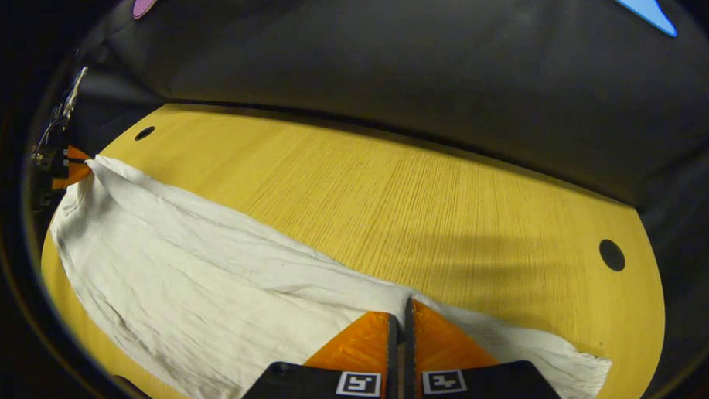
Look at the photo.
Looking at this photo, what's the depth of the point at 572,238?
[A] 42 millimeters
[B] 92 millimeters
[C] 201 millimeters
[C] 201 millimeters
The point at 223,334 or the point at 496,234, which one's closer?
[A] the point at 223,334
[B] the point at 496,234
[A] the point at 223,334
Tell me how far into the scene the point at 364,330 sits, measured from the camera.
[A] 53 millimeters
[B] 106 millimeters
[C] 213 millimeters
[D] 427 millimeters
[B] 106 millimeters
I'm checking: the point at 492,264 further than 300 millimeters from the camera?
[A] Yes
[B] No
[B] No
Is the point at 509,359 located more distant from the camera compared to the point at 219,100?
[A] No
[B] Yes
[A] No
